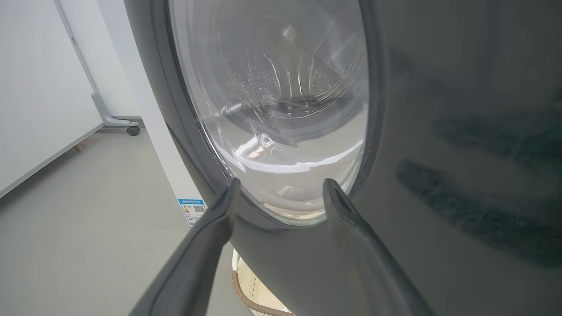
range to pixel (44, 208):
73.2 centimetres
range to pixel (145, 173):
86.6 centimetres
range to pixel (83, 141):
112.3 centimetres
